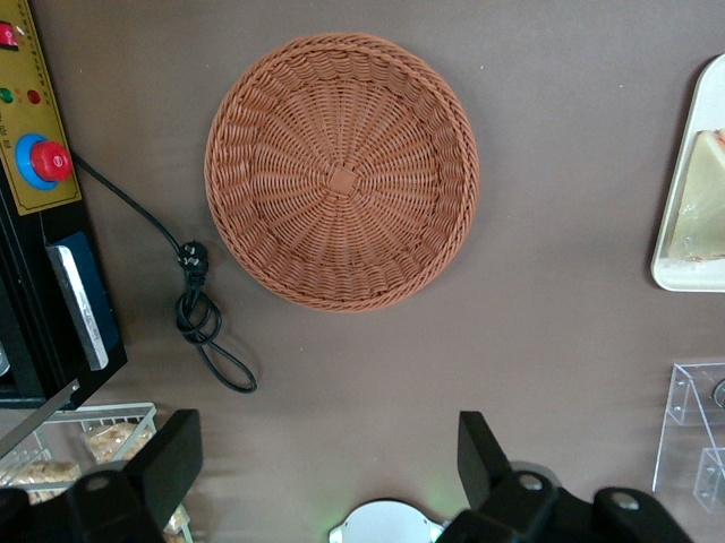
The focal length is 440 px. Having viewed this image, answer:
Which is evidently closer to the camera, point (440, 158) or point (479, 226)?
point (440, 158)

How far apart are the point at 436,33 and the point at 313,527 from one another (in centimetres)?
73.8

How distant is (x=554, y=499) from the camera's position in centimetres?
10.0

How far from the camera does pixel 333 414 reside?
64.0 centimetres

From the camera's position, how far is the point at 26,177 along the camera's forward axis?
44.1cm

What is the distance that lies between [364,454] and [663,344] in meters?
0.441

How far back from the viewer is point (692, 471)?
2.091 ft

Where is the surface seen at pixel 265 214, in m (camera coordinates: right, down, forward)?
(-0.120, -0.076, 0.527)

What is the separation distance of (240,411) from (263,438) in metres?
0.057

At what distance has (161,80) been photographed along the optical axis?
49.3 cm

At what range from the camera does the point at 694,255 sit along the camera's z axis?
486 millimetres

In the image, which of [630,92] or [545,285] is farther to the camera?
[545,285]

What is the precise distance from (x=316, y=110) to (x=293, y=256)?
0.172 metres

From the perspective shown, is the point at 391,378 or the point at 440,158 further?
the point at 391,378

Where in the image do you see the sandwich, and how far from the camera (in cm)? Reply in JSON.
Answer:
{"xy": [701, 192], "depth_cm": 47.9}

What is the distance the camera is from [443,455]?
0.655 meters

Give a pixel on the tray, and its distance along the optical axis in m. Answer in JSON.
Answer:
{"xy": [693, 276], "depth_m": 0.532}

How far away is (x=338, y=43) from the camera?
1.380ft

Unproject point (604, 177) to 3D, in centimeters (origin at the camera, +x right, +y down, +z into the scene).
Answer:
(27.5, -11.6, 50.3)
